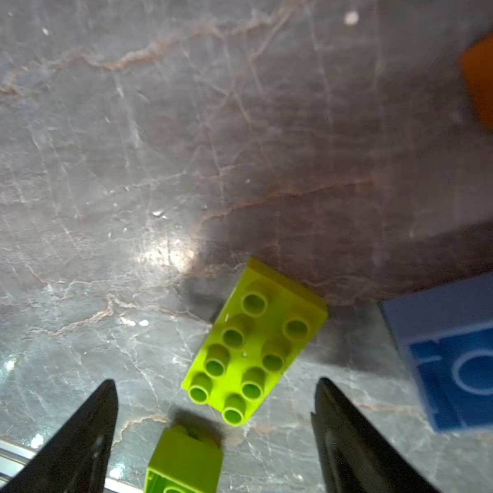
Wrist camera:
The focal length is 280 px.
How far am I from the lime green brick at (273, 314), measured at the fingertips? -> Around 3.4 cm, I'd say.
